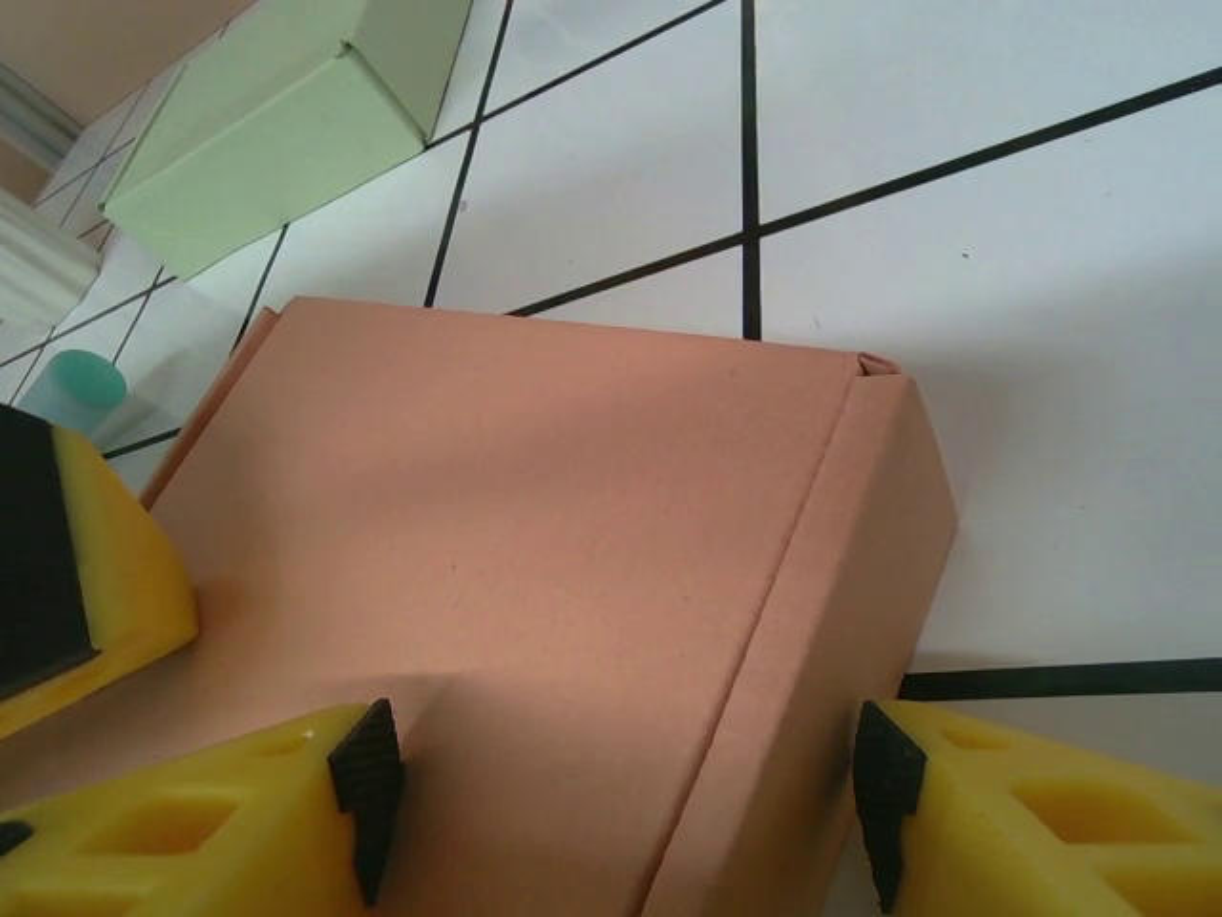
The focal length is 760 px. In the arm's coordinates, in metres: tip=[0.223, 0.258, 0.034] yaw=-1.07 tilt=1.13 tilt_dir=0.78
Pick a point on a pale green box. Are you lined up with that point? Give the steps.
Pale green box: at (316, 94)
Where the gripper would land if lowered straight down: (627, 745)
Error right in the image ≈ -0.110 m
Error up in the image ≈ 0.226 m
Image right, in the arm's axes = (cos(yaw), sin(yaw)) = (cos(-1.07), sin(-1.07)) = (0.480, -0.877)
Image up, in the arm's axes = (-sin(yaw), cos(yaw)) = (0.877, 0.480)
Move = error right · image right + error up · image up = -0.110 · (0.480, -0.877) + 0.226 · (0.877, 0.480) = (0.145, 0.205) m
New position = tip + move = (0.223, 0.258) + (0.145, 0.205) = (0.368, 0.463) m
Distance to move = √(0.145² + 0.205²) = 0.251 m
Lined up (within 0.02 m)? 0.251 ≥ 0.02, so no
